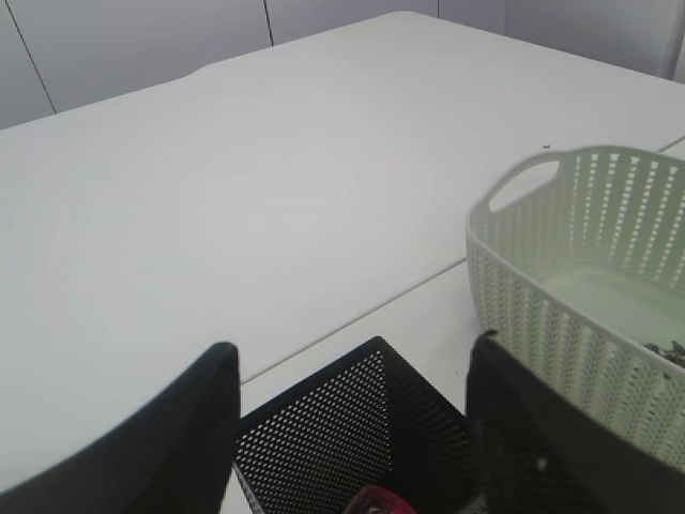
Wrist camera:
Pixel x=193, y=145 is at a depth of 60.7 cm.
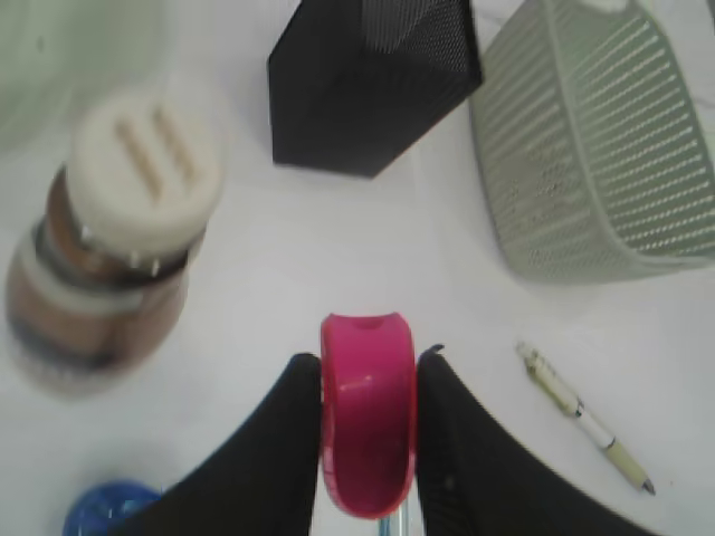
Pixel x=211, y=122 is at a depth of 31.9 cm.
